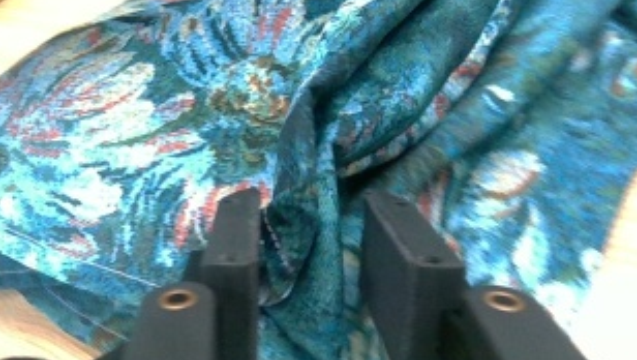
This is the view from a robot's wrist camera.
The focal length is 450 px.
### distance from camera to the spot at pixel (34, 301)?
It's roughly 13.2cm from the lens.

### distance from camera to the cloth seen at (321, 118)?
It's roughly 11.2cm from the lens.

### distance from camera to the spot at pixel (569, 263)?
It's roughly 12.3cm from the lens.

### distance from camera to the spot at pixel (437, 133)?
It's roughly 13.9cm from the lens.

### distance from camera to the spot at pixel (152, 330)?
It's roughly 5.8cm from the lens.

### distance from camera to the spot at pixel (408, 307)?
It's roughly 7.5cm from the lens.

